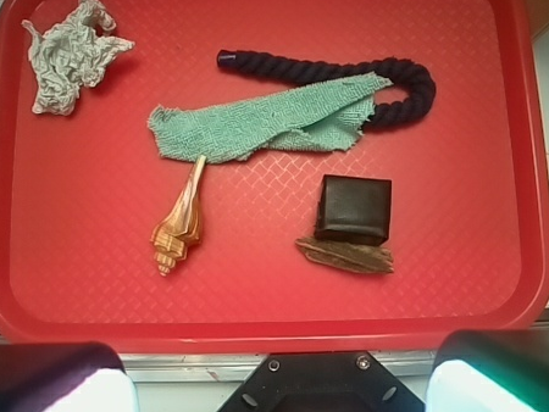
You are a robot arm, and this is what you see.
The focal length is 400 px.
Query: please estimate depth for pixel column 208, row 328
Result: Looks like 0.279 metres.
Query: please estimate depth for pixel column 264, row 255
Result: Looks like 0.289 metres.
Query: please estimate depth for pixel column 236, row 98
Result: Looks like 0.305 metres.
